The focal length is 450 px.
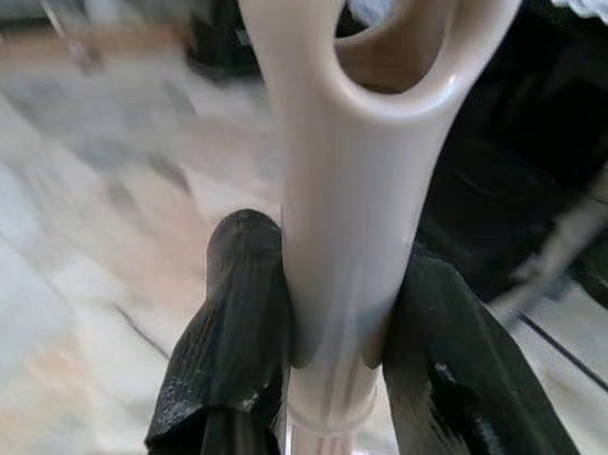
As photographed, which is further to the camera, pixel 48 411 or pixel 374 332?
pixel 48 411

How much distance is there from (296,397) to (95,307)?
37.73 inches

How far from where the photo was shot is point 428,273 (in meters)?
0.078

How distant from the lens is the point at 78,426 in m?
0.803

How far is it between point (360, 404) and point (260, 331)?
0.149ft

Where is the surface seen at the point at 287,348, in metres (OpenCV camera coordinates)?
(-0.003, 0.019, 0.069)

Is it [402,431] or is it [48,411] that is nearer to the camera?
[402,431]

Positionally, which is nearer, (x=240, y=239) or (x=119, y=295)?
(x=240, y=239)

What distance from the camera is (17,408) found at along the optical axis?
807 millimetres

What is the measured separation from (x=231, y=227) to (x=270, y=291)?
2.5 centimetres

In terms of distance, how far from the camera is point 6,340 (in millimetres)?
867

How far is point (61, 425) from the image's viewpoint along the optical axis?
2.625ft

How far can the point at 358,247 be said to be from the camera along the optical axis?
0.217 feet

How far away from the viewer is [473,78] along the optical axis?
2.37 inches

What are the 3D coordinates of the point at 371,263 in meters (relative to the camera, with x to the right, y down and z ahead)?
(0.010, 0.006, 0.069)

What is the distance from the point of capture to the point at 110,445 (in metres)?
0.792

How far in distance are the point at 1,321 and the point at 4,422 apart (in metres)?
0.200

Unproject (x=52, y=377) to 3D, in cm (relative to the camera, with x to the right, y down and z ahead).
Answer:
(-47.6, 28.4, 84.2)

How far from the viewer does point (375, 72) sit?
66 millimetres

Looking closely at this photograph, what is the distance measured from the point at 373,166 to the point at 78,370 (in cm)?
95.2

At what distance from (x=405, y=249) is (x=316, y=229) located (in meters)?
0.016
